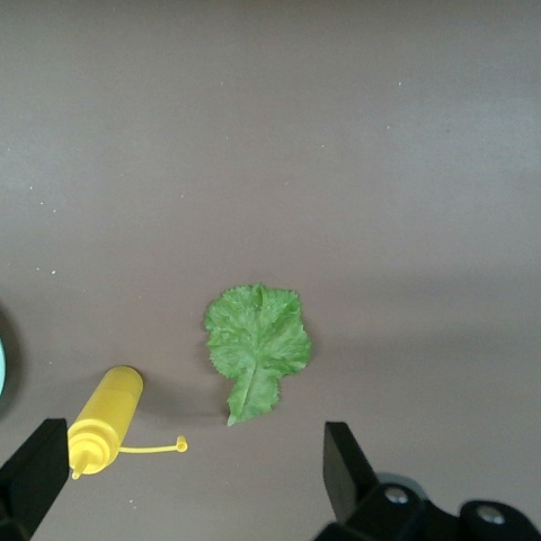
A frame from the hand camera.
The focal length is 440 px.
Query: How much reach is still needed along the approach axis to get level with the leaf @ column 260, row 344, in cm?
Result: 32.7 cm
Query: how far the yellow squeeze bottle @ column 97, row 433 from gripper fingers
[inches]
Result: 9.5 in
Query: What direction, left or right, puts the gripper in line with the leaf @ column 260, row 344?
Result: Right
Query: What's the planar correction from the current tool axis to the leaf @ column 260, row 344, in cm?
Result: Right 5.0 cm / down 6.0 cm
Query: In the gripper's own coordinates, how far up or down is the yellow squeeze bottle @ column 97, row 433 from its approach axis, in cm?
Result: Down 10.0 cm
